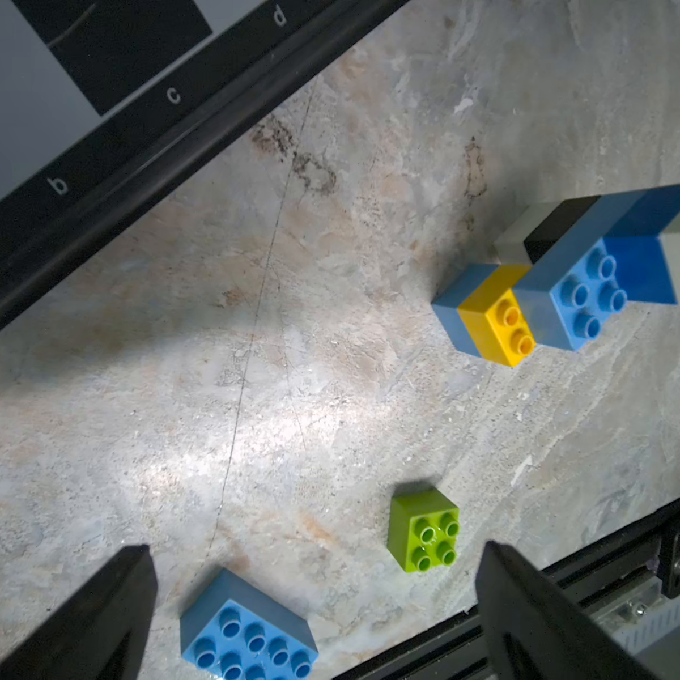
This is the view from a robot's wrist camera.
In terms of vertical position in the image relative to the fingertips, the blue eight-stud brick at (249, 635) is further down.
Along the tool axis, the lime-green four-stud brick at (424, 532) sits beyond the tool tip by 3 in.
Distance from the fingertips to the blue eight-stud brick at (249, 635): 4 in.
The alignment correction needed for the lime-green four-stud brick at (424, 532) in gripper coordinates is 2 in right and 3 in down.
